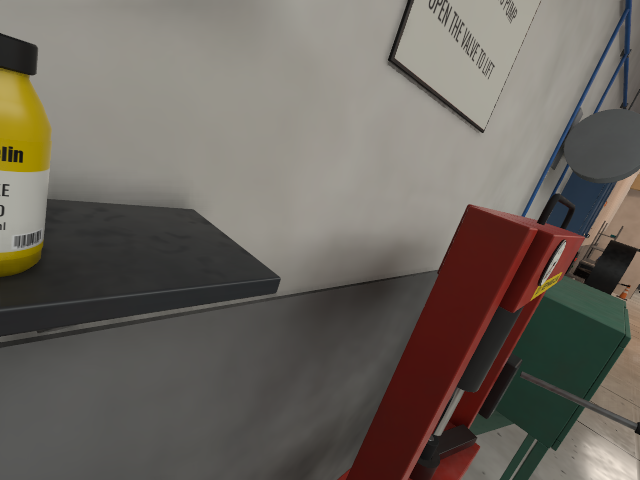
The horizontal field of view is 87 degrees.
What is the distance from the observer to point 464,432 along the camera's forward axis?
96.0 centimetres

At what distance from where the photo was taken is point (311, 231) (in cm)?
67.7

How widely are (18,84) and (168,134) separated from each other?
0.230 m

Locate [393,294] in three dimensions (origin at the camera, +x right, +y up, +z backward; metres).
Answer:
(0.235, -0.174, -1.071)

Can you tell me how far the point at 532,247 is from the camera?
449mm

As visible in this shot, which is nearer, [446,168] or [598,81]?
[446,168]

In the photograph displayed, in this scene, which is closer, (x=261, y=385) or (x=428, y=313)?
(x=428, y=313)

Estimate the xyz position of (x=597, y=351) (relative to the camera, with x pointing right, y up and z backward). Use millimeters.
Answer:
(894, -359, -1079)

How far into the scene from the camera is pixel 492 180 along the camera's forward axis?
130.3 cm

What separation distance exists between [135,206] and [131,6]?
207 mm

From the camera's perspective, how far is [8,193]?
0.635 feet

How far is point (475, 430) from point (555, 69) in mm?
1639

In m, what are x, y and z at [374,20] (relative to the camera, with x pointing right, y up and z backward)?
(0.092, 0.369, -0.563)

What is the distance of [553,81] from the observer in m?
1.316

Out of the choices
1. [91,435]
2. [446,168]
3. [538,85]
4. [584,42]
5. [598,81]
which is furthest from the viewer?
[598,81]

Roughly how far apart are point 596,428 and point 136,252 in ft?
13.665

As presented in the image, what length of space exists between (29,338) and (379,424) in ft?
1.651

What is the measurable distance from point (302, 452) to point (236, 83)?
1.110m

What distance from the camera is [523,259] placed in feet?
1.497

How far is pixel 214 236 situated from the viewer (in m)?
0.390

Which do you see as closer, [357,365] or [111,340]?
[111,340]

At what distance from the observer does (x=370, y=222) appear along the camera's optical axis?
2.680 ft

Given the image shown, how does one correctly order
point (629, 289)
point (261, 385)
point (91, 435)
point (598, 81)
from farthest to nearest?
1. point (629, 289)
2. point (598, 81)
3. point (261, 385)
4. point (91, 435)
